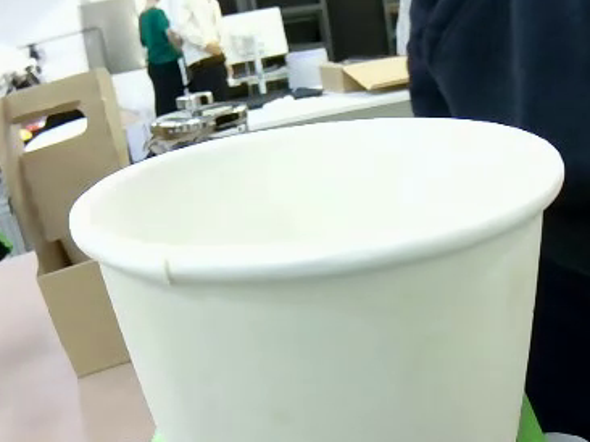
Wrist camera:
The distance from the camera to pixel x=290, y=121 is 4.8ft.
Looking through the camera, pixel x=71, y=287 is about 1.4ft away.
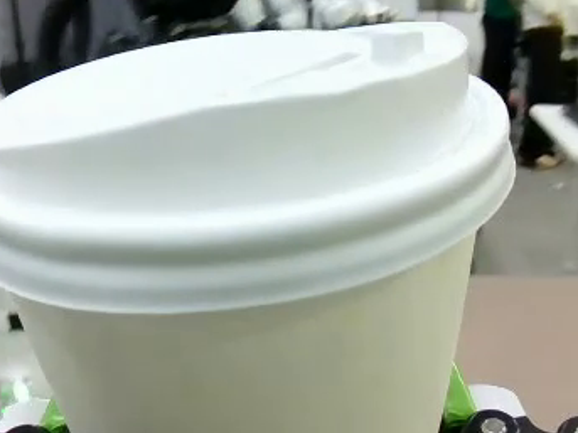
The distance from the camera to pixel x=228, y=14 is 1.3ft.
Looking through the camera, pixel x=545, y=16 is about 12.2ft away.
